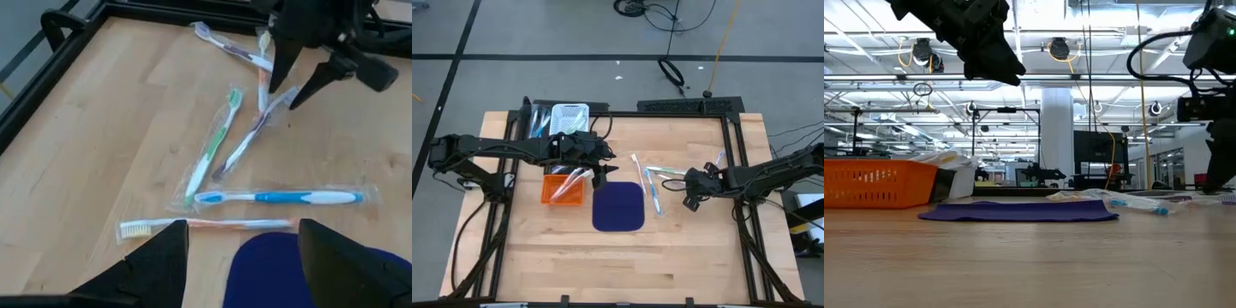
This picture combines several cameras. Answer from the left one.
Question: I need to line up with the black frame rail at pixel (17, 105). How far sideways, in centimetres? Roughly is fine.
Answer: Looks like 26 cm left.

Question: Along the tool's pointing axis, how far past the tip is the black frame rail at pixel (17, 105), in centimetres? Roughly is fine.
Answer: 30 cm ahead.

